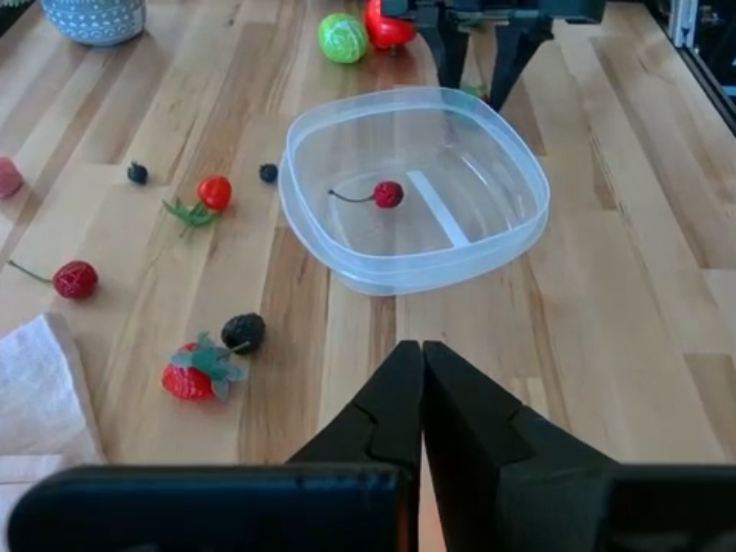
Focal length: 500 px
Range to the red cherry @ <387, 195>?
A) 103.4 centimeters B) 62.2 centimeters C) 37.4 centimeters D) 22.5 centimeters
C) 37.4 centimeters
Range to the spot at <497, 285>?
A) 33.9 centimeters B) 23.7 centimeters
A) 33.9 centimeters
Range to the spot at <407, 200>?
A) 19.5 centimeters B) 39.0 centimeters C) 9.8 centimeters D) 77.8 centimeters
B) 39.0 centimeters
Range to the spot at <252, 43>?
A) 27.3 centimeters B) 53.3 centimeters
B) 53.3 centimeters
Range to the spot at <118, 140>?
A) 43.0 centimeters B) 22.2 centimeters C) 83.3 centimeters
A) 43.0 centimeters
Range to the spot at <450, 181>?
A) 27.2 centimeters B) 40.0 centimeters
B) 40.0 centimeters
